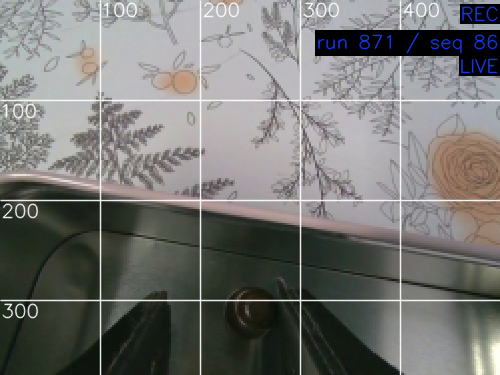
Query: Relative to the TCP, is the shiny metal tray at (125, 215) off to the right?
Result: No.
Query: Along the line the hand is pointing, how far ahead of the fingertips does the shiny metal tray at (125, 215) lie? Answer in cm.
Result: About 1.0 cm.
